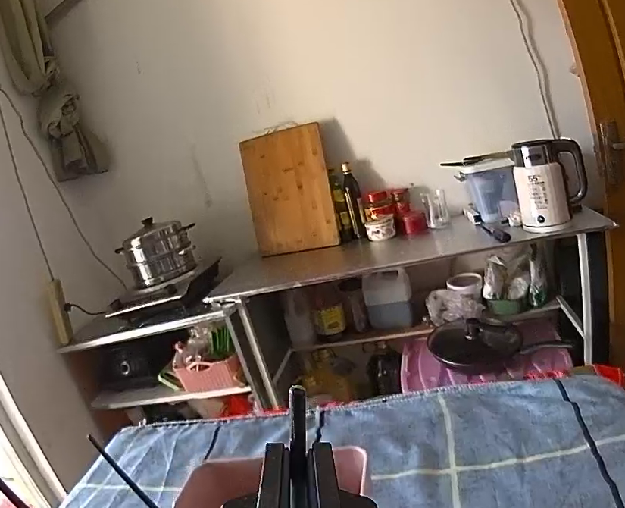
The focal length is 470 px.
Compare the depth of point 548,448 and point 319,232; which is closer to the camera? point 548,448
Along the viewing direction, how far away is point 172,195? 5.9 feet
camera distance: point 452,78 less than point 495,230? nope
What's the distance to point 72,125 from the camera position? 5.6 feet
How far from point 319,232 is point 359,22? 2.6 feet
